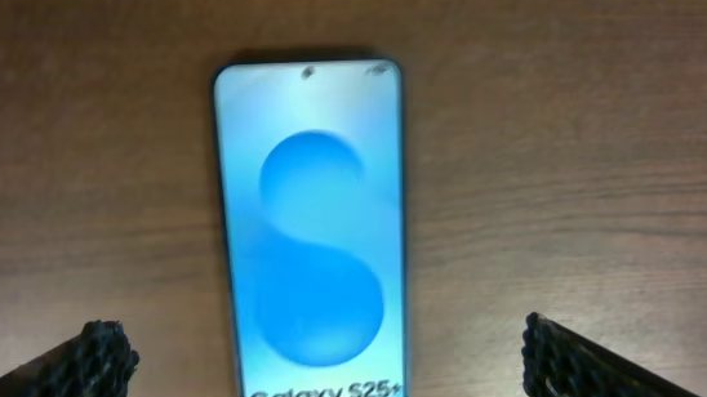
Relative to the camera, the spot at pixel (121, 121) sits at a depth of 16 cm.
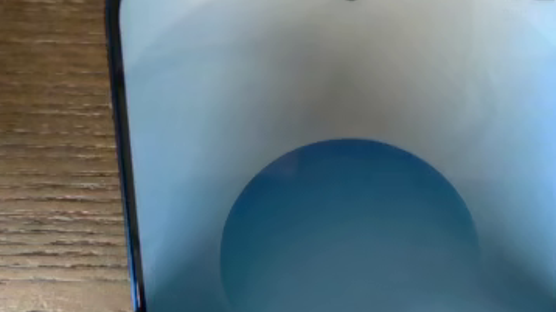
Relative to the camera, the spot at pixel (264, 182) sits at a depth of 8 cm.
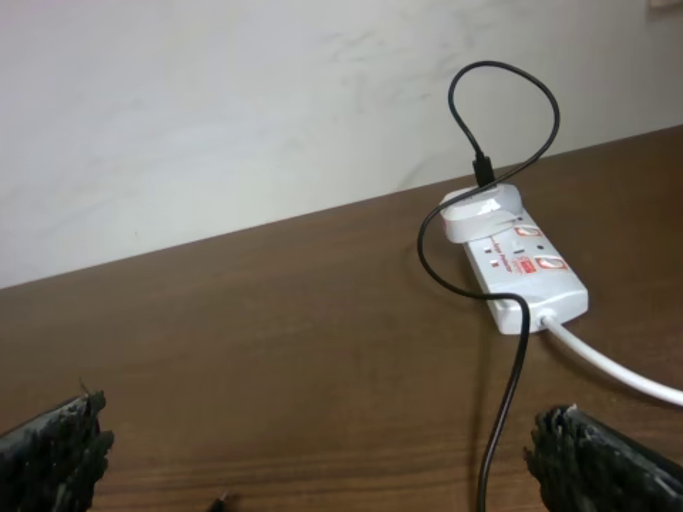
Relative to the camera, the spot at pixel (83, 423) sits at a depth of 9 cm.
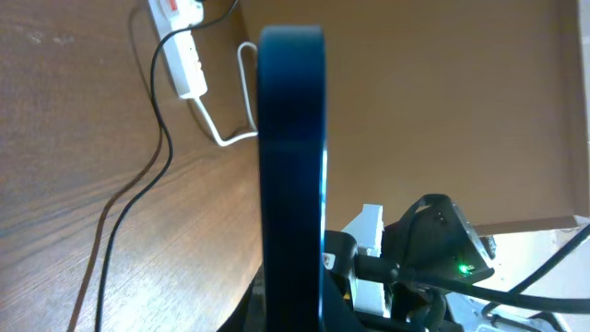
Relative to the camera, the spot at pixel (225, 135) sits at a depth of 59 cm.
